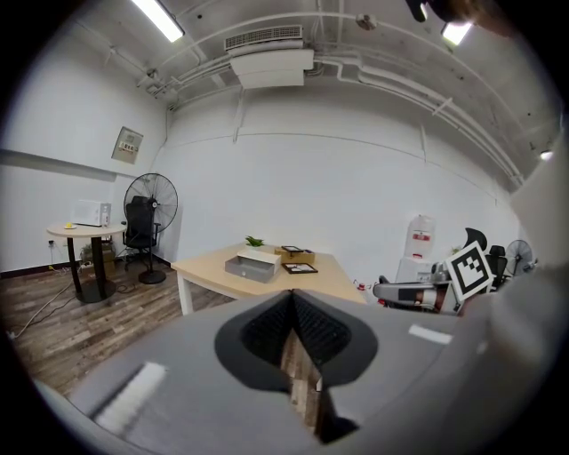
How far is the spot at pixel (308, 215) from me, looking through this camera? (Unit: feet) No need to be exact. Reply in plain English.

The spot at pixel (308, 215) sits about 5 feet away.

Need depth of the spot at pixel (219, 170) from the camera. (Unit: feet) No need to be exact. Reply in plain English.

Maybe 5 feet.

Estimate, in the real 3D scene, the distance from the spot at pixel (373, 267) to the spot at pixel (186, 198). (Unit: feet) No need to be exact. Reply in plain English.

That's roughly 9 feet.

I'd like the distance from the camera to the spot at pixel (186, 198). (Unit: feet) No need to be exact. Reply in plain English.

Its depth is about 6 feet.

